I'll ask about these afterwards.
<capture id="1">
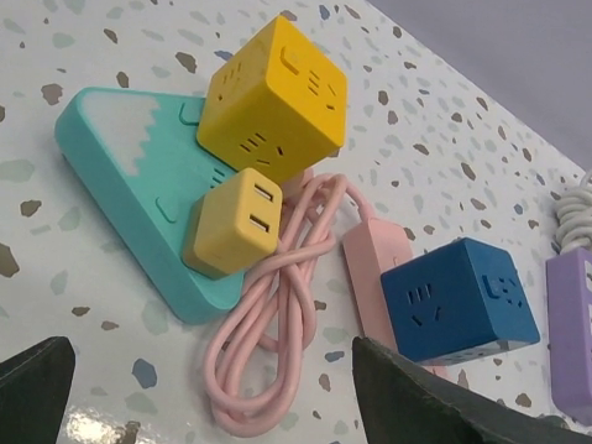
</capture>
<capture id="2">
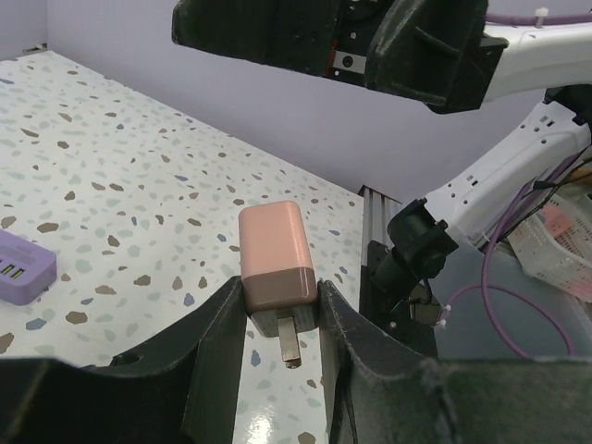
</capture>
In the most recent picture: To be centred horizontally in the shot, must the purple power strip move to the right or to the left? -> right
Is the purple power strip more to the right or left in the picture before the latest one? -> right
